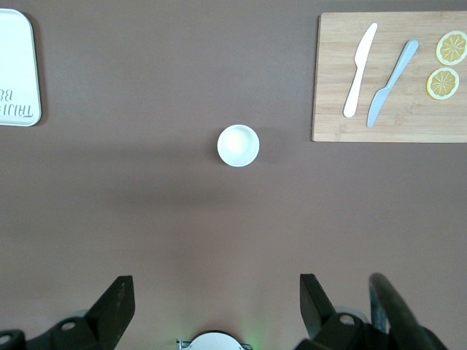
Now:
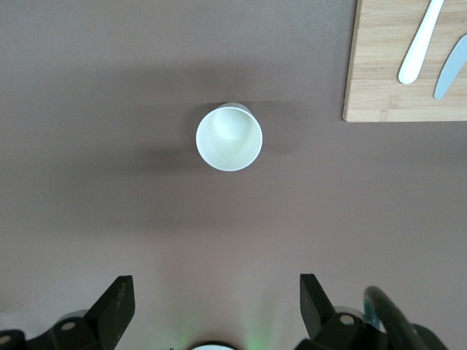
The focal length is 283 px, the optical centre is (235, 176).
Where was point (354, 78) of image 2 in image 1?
[316, 113]
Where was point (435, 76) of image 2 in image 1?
[365, 114]
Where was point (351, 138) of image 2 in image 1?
[318, 153]
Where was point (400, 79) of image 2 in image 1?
[344, 115]
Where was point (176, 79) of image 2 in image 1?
[203, 111]
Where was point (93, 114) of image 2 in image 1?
[144, 133]
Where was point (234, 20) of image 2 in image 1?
[242, 77]
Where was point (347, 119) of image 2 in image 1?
[314, 139]
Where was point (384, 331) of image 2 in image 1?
on the gripper
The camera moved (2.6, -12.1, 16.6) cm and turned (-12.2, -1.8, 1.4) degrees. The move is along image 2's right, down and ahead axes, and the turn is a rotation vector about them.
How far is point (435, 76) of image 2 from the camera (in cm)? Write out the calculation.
Match in image 1: (365, 114)
Lens distortion: small
Without the rotation = (365, 114) rotated by (12.2, 1.8, -1.4) degrees = (384, 41)
Parallax in x = 384 − 435 = -51 px
Pixels from centre = 384 − 235 = 149 px
Depth = (focal length × move right − pixels from centre × move ahead) ÷ parallax = (283 × 2.6 − 149 × 16.6) ÷ (-51) = (735.8 − 2473.4) ÷ (-51) = -1737.6 ÷ (-51) = 34.1 cm
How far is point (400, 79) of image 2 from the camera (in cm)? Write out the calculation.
Match in image 1: (344, 115)
Lens distortion: small
Without the rotation = (344, 115) rotated by (12.2, 1.8, -1.4) degrees = (361, 43)
Parallax in x = 361 − 400 = -39 px
Pixels from centre = 361 − 235 = 126 px
Depth = (focal length × move right − pixels from centre × move ahead) ÷ parallax = (283 × 2.6 − 126 × 16.6) ÷ (-39) = (735.8 − 2091.6) ÷ (-39) = -1355.8 ÷ (-39) = 34.8 cm
